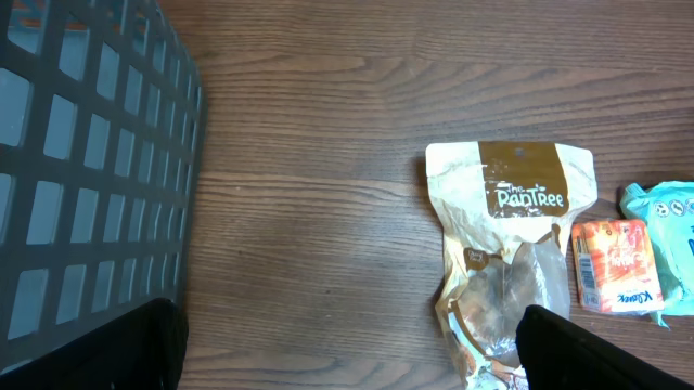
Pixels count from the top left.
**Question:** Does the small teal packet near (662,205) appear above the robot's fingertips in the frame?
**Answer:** Yes.

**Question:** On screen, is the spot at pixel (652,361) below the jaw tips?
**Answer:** Yes.

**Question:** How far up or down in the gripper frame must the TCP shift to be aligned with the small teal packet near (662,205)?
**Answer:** Move the gripper 67 mm down.

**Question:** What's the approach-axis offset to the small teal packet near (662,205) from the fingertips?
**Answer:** 195 mm in the pointing direction.

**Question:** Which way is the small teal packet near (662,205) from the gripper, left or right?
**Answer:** I'm going with right.

